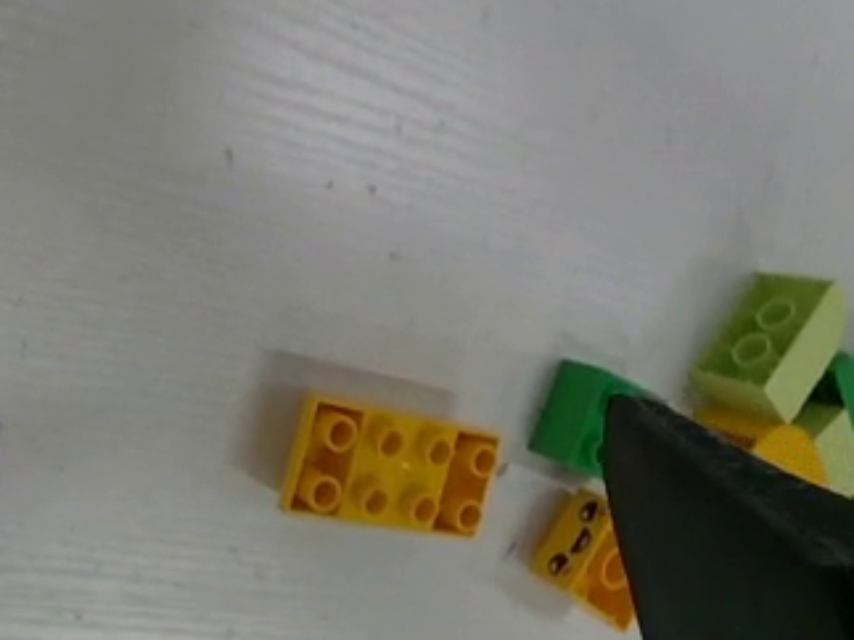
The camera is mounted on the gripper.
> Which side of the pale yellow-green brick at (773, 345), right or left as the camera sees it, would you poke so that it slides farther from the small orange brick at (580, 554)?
Left
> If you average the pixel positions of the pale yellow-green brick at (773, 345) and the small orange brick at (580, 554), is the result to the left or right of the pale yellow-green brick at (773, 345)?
Left
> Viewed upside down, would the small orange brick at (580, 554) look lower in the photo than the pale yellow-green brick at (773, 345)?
No
